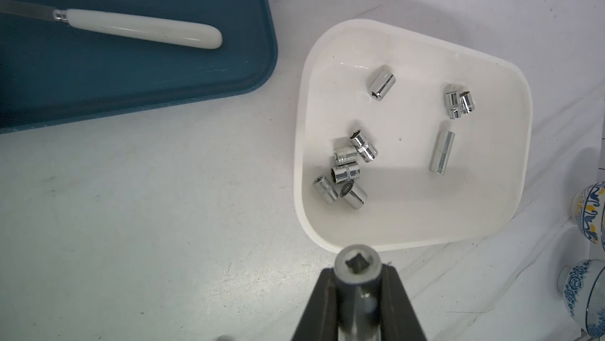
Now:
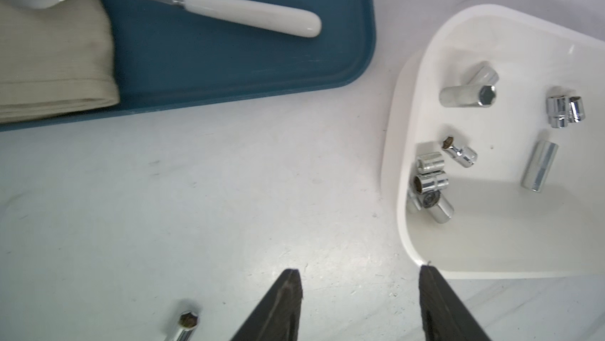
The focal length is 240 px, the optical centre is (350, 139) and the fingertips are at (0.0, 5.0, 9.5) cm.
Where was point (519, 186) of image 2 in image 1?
[428, 170]
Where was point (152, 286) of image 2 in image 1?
[55, 307]
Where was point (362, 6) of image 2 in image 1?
[263, 19]
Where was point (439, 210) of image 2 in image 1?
[353, 198]
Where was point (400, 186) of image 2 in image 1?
[295, 182]
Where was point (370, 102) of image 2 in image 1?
[281, 105]
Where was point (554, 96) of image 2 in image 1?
[449, 92]
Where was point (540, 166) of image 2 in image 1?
[441, 151]
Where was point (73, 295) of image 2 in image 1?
out of view
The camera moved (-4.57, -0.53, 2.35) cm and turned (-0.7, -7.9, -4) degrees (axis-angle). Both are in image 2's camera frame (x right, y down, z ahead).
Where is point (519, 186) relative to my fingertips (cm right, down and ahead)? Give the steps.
In image 1: (428, 170)
Lens distortion: small
Without the rotation = (428, 170) rotated by (0.7, 7.9, 4) degrees = (464, 176)
Parallax in x = 464 - 519 = -55 px
Pixels from centre = 464 - 350 = 114 px
Depth = (focal length * move right - pixels from centre * move ahead) / parallax = (240 * (-4.57) - 114 * 2.35) / (-55) = (-1096.8 - 267.9) / (-55) = -1364.7 / (-55) = 24.8 cm
Right of the camera ~ 17.4 cm
Down from the camera ~ 4.5 cm
From the fingertips = (right, down, depth) - fingertips = (17.4, 4.5, 24.8) - (0.0, 5.0, 9.5) = (17.4, -0.5, 15.3) cm
Between the fingers? no
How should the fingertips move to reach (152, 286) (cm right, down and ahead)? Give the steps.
In image 1: (55, 307)
Lens distortion: small
Without the rotation = (55, 307) rotated by (0.7, 7.9, 4) degrees = (119, 263)
Parallax in x = 119 - 152 = -33 px
Pixels from centre = 119 - 350 = -231 px
Depth = (focal length * move right - pixels from centre * move ahead) / parallax = (240 * (-4.57) - (-231) * 2.35) / (-33) = (-1096.8 - (-542.85)) / (-33) = -553.95 / (-33) = 16.8 cm
Right of the camera ~ -13.9 cm
Down from the camera ~ 9.6 cm
From the fingertips = (right, down, depth) - fingertips = (-13.9, 9.6, 16.8) - (0.0, 5.0, 9.5) = (-13.9, 4.6, 7.3) cm
Between the fingers? no
